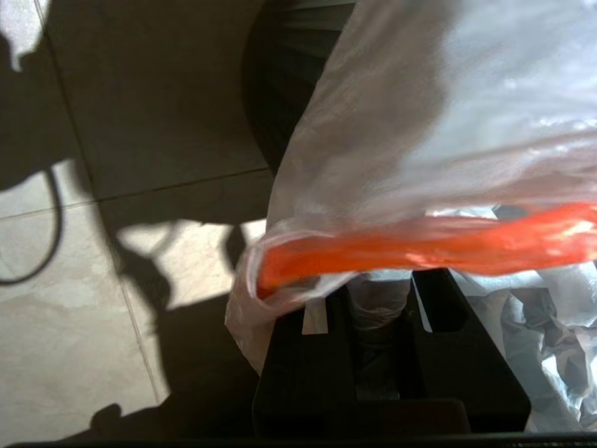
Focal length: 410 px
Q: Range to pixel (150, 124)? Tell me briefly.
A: 37.5 centimeters, roughly.
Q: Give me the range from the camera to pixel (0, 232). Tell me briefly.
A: I'd estimate 36.1 centimeters.
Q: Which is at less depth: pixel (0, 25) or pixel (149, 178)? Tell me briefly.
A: Closer: pixel (0, 25)
